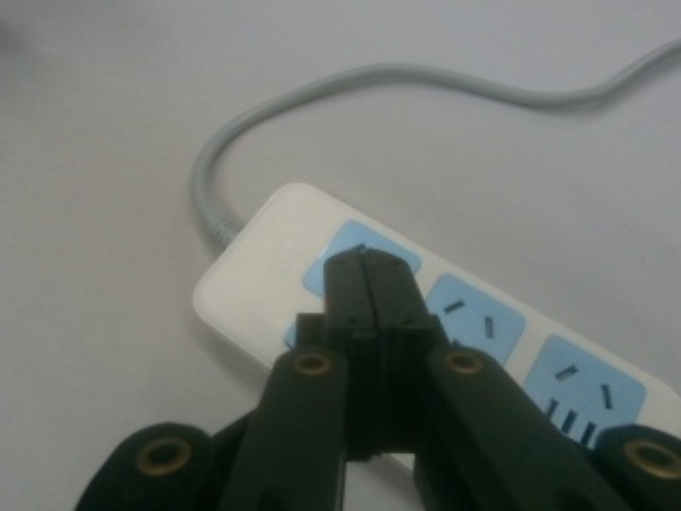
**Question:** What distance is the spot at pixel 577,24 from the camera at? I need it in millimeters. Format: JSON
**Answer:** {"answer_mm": 267}

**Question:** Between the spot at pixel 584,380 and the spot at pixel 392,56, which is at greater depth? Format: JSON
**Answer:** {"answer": "spot at pixel 392,56"}

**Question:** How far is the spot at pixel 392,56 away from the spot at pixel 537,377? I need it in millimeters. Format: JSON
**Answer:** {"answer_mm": 186}

